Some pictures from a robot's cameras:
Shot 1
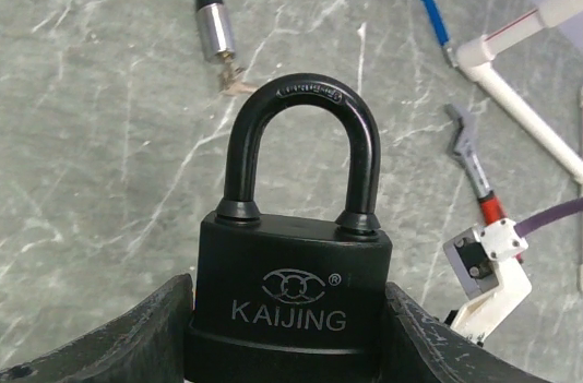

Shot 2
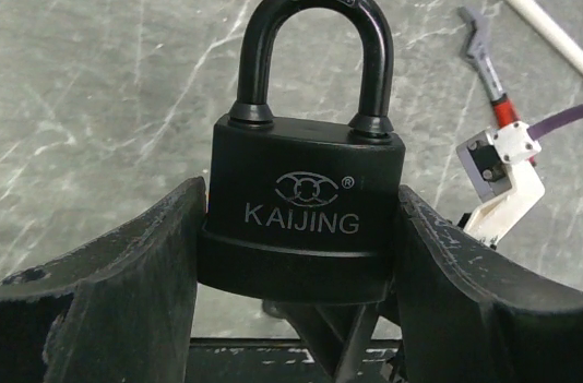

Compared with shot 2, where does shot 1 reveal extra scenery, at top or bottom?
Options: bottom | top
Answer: top
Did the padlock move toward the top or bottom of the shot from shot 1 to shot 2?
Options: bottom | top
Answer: top
